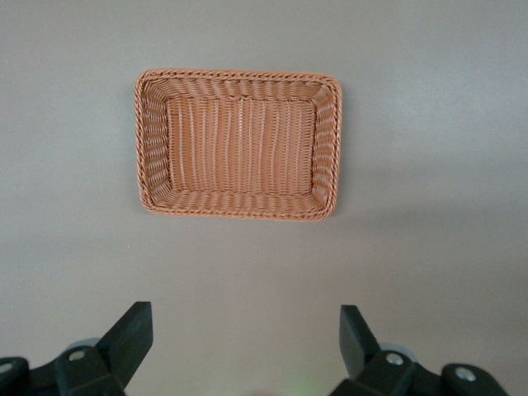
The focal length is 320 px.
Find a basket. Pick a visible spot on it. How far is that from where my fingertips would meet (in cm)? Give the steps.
Where the fingertips would meet: at (246, 322), depth ≈ 16.4 cm
Basket: at (235, 143), depth ≈ 59.4 cm
Forward = object depth - fingertip depth = 59.4 - 16.4 = 43.0 cm
Right of the fingertips ≈ -4.7 cm
Down from the fingertips ≈ -16.9 cm
Distance = √(forward² + right² + down²) = √(43.0² + (-4.7)² + (-16.9)²) = 46.4 cm
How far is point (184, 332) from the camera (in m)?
0.67
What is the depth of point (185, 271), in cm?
64.3
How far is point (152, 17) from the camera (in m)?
0.56
